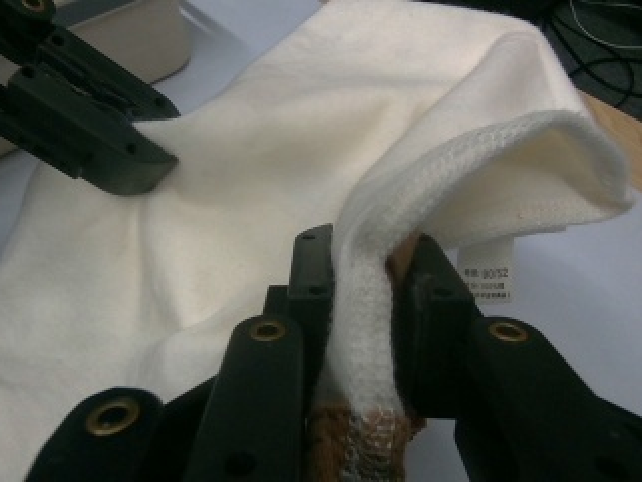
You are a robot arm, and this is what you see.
What's the z-distance of point 488,65 from the camera, in centimeters? -> 11.5 centimetres
What's the z-distance of point 311,107 from the camera, in centimeters? -> 11.0 centimetres
What's the z-distance of point 444,53 from the camera, in centimeters? -> 12.6 centimetres
What's the z-distance of point 281,135 from the camera, in centimeters? -> 10.8 centimetres
What's the z-distance of point 382,332 from the camera, in centimeters? -> 7.8 centimetres
